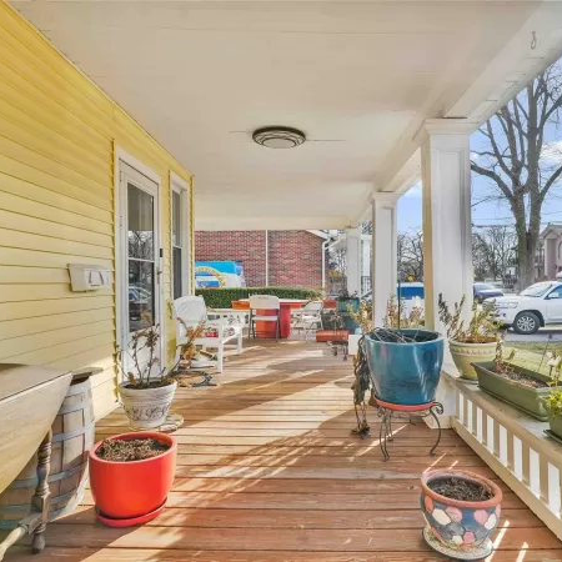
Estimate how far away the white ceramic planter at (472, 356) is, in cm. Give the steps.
Endpoints: (449, 351), (497, 351)
True span ≈ 31.4 cm
Span in the image = 497 - 449 = 48 px
Focal length ≈ 370 px
Distance from the camera = focal length × true span / span in the image = 370 × 31.4 / 48 = 242.0 cm
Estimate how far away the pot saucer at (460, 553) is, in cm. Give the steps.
Endpoints: (422, 536), (492, 551)
True span ≈ 27.7 cm
Span in the image = √((492 - 422)² + (551 - 536)²) = 72 px
Distance from the camera = focal length × true span / span in the image = 370 × 27.7 / 72 = 142.3 cm
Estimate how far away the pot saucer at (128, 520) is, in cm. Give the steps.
Endpoints: (96, 517), (165, 507)
True span ≈ 30.6 cm
Span in the image = √((165 - 96)² + (517 - 507)²) = 70 px
Distance from the camera = focal length × true span / span in the image = 370 × 30.6 / 70 = 161.7 cm
